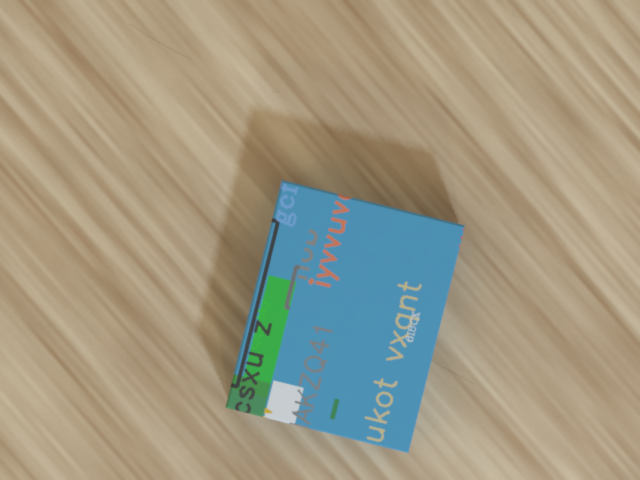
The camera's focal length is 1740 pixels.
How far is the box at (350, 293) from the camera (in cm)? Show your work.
Physical size ~ 8.6 cm
Edges: (317, 429), (373, 203)
Size in pixels = sqrt((373 - 317)**2 + (429 - 203)**2) = 233 px
Depth = focal length * physical size / size in pixels = 1740 * 8.6 / 233 = 64.2 cm
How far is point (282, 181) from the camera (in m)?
0.64
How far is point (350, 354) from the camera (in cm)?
64.0
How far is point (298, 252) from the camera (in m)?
0.64
